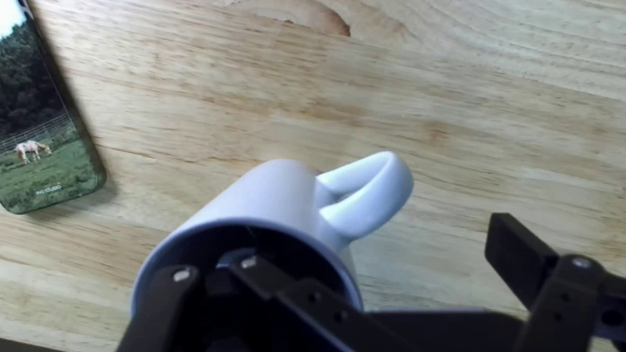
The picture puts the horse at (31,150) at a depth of 25 cm.
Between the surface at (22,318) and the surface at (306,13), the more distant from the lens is the surface at (22,318).
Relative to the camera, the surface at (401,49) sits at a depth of 23 cm.
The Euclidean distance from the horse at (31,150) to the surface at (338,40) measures 21 cm.
